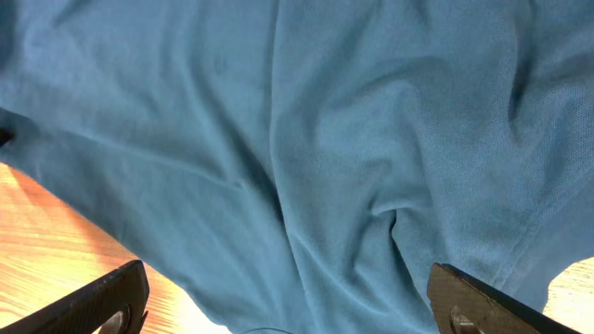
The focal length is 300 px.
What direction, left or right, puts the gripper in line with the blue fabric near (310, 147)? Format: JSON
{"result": "right"}

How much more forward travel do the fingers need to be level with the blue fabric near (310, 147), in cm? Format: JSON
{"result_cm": 19.1}

